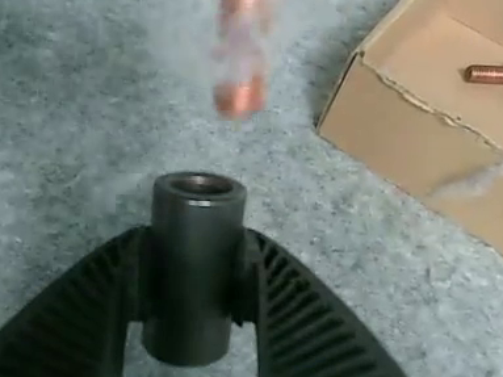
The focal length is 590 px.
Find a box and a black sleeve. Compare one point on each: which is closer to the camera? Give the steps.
Box: at (420, 143), depth ≈ 24.0 cm
Black sleeve: at (196, 256), depth ≈ 11.1 cm
Depths: 11.1 < 24.0
Closer to the camera: black sleeve
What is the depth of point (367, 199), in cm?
25.2
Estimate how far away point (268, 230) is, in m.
0.230
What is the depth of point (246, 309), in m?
0.113
